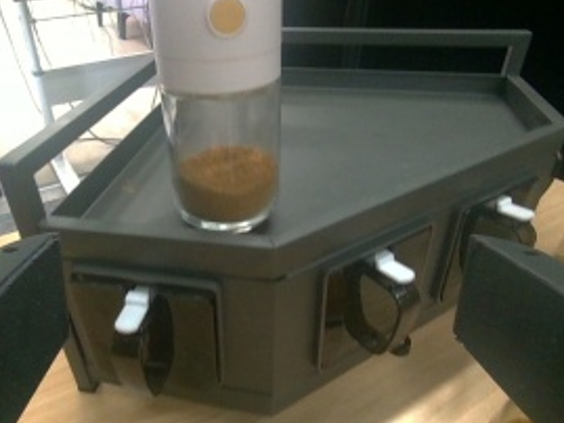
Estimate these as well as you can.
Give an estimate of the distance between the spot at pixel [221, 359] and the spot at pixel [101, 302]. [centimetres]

7.4 cm.

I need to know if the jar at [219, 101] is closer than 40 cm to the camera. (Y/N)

Y.

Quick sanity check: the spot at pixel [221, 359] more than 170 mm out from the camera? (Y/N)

Y.

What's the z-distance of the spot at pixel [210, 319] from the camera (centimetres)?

23.4 cm.

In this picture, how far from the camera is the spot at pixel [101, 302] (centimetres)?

23.4 cm.

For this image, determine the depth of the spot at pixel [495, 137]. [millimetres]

373 mm.

